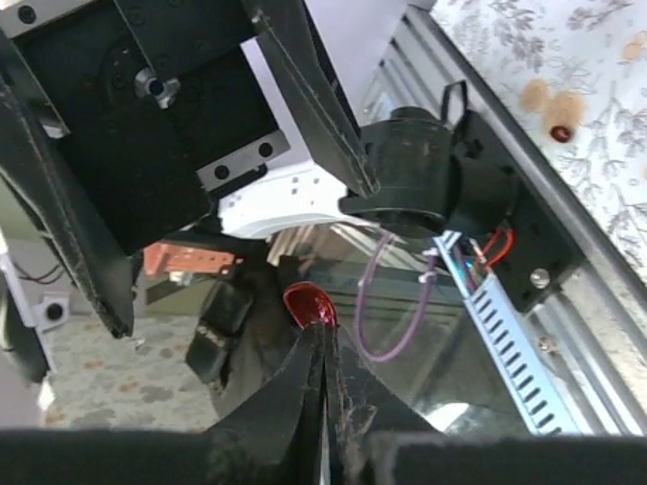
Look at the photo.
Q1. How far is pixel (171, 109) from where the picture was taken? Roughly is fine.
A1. Roughly 21 cm from the viewpoint.

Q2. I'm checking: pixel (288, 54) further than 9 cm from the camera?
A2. yes

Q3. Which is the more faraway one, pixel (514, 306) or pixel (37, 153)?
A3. The farther one is pixel (514, 306).

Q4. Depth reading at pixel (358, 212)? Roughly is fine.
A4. Around 41 cm.

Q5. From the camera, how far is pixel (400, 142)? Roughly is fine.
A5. Somewhere near 39 cm.

